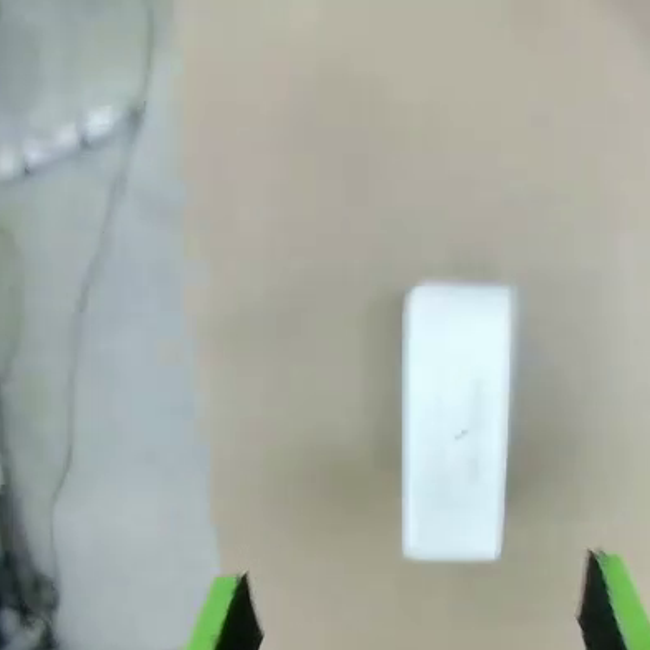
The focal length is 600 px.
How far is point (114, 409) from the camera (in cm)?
142.2
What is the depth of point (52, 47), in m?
1.34
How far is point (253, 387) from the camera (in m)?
0.37
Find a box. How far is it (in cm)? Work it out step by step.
Location: (458, 420)
Endpoints: (449, 559), (460, 283)
Size in pixels = √((460 - 449)² + (559 - 283)²) = 276 px
True size ≈ 13.4 cm
Distance = focal length · true size / size in pixels = 600 · 13.4 / 276 = 29.1 cm
